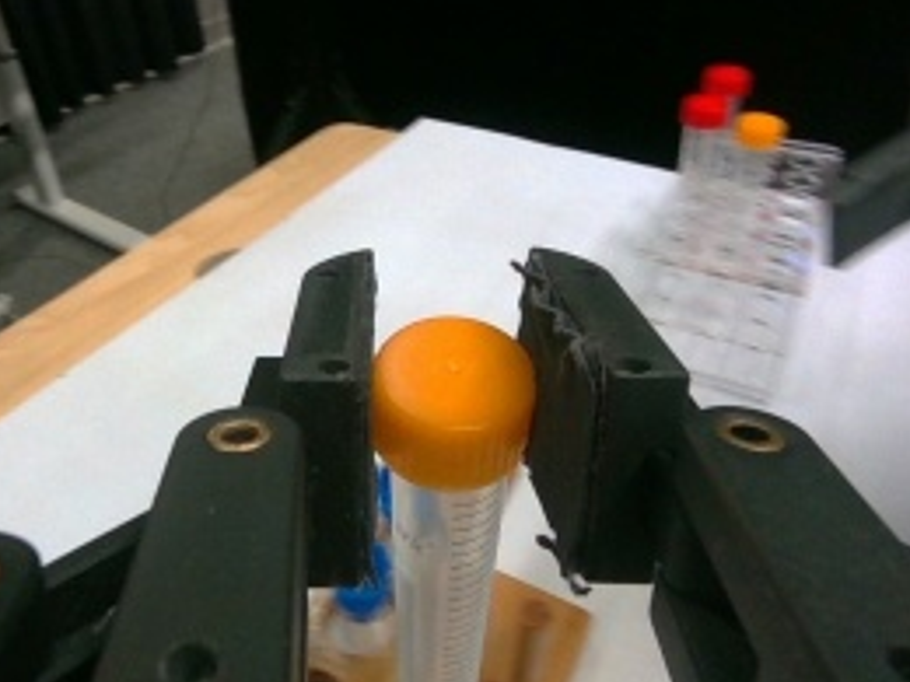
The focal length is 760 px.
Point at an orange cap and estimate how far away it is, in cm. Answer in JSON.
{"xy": [453, 368], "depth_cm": 8.7}
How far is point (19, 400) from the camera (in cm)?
45.2
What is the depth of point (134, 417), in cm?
40.6
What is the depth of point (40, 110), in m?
2.281
